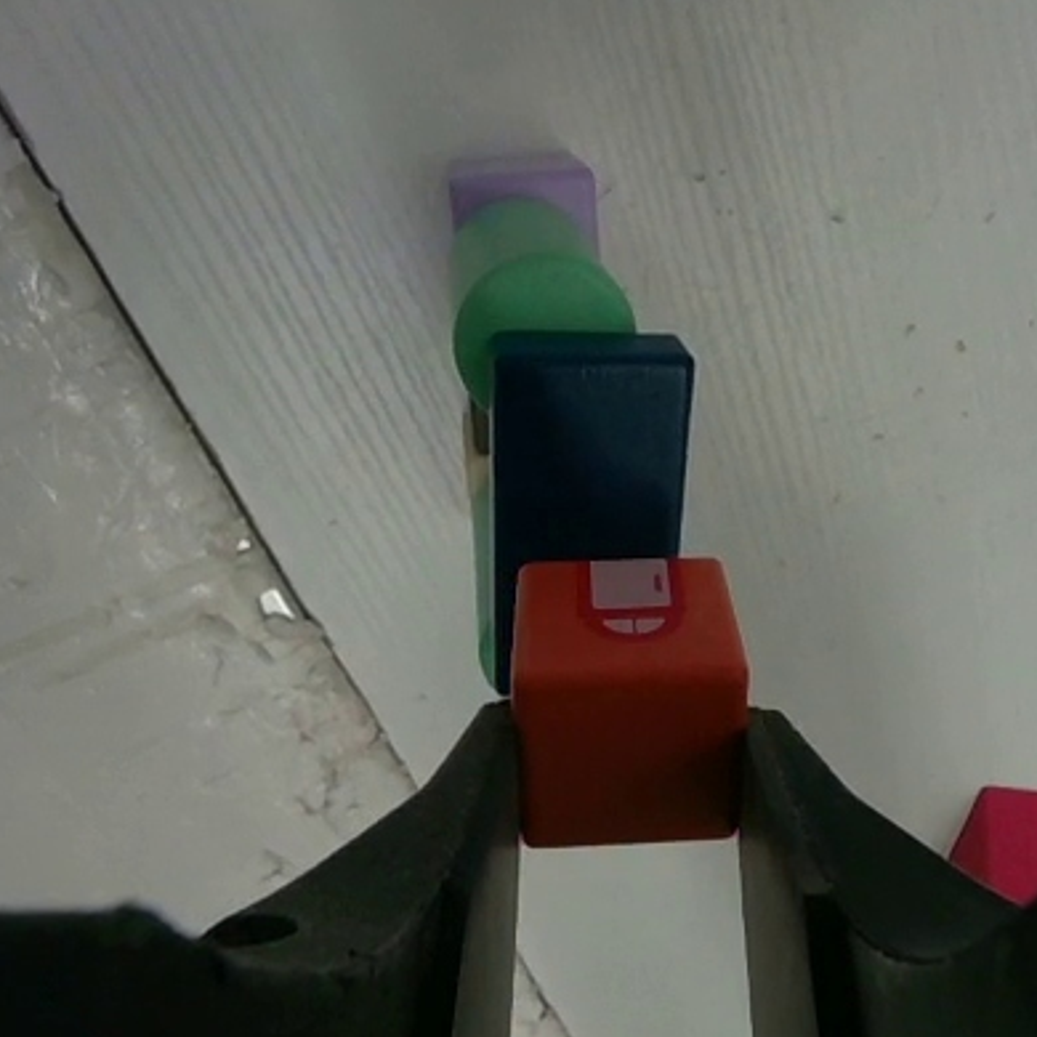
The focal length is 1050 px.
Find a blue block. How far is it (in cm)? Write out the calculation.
Location: (588, 408)
Opposite edges: (493, 513), (682, 513)
Apparent size = 682 − 493 = 189 px
Physical size ≈ 3.0 cm
Depth = focal length × physical size ÷ apparent size = 1050 × 3.0 ÷ 189 = 16.7 cm
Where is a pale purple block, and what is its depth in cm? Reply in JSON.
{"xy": [554, 179], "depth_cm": 21.2}
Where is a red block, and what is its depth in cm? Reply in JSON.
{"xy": [1009, 844], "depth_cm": 34.4}
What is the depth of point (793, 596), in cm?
30.1
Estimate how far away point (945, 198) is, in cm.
25.5
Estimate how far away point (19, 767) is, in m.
0.273
